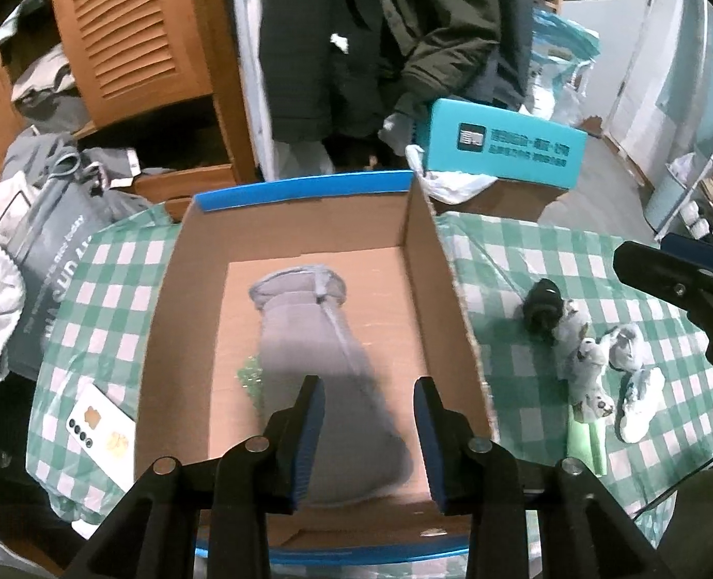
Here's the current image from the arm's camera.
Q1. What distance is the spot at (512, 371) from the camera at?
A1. Maybe 28.3 cm.

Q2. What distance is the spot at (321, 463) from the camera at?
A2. Maybe 21.4 cm.

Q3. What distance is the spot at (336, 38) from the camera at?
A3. Maybe 42.2 cm.

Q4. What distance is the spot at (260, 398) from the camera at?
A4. Maybe 27.4 cm.

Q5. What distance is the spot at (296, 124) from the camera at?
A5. Maybe 50.5 cm.

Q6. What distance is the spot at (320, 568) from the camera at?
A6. Maybe 18.7 cm.

